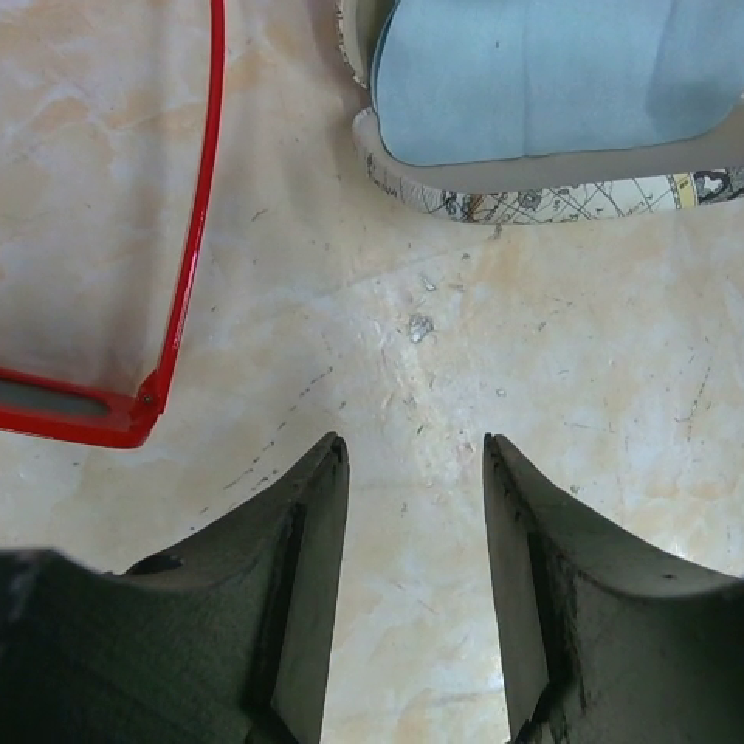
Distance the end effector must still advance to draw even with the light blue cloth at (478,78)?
10.9cm

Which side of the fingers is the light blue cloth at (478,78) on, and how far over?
right by 1.8cm

